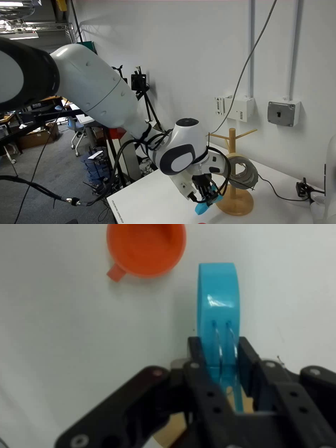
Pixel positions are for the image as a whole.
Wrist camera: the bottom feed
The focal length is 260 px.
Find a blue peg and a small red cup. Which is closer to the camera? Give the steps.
Blue peg: at (218, 286), depth ≈ 16.6 cm
Small red cup: at (149, 236), depth ≈ 21.9 cm
Depths: 16.6 < 21.9
Closer to the camera: blue peg
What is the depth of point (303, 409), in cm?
9.0
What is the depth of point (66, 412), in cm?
32.3
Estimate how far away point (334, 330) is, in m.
0.273
